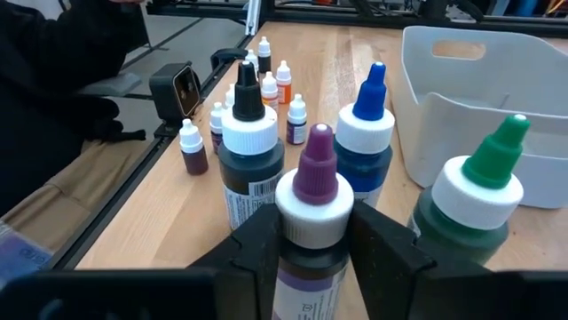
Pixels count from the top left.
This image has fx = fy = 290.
> Order pixel (121, 204) and pixel (317, 212) by distance to the camera: which is closest?
pixel (317, 212)
> Quick one: depth of the purple-capped food coloring bottle at (314, 200)?
approx. 3.7 inches
> Is pixel (382, 26) farther from the camera than pixel (212, 230)? (yes/no)
yes
